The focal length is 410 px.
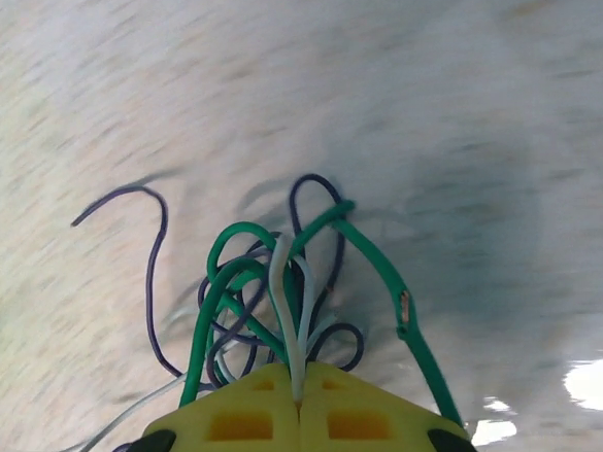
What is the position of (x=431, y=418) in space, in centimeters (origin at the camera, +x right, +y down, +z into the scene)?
(2.1, 3.2, 6.5)

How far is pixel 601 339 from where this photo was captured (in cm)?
9.3

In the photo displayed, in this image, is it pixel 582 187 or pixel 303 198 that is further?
pixel 303 198

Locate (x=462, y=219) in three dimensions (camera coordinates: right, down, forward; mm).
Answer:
(40, -1, 101)

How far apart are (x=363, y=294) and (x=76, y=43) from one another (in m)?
0.129

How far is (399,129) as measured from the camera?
0.104m

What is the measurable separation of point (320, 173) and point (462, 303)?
51mm

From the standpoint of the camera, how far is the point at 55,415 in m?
0.168

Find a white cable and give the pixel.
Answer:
[280,281]

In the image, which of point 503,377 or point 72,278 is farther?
point 72,278

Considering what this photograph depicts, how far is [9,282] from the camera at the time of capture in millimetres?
168

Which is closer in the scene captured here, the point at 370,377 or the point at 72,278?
the point at 370,377

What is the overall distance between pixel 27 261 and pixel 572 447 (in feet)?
0.638

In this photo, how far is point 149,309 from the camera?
0.461 ft

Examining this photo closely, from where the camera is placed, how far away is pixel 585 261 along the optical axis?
0.092m

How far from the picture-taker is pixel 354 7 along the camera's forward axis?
105mm

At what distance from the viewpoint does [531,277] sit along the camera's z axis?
97 millimetres

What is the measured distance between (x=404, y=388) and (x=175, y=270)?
0.081m
